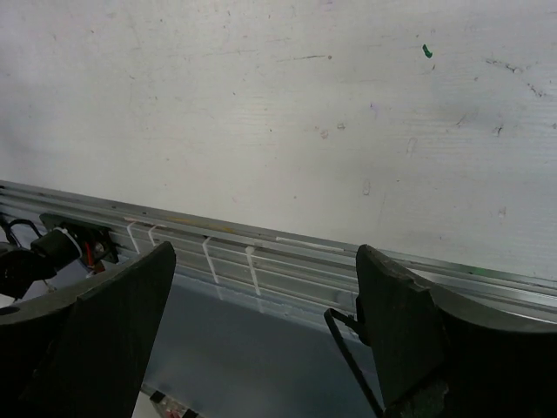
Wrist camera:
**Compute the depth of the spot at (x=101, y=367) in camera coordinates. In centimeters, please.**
9.0 cm.

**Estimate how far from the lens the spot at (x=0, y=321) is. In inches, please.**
2.5 in.

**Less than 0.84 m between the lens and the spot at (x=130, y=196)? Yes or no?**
Yes.

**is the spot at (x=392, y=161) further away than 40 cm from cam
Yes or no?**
No.

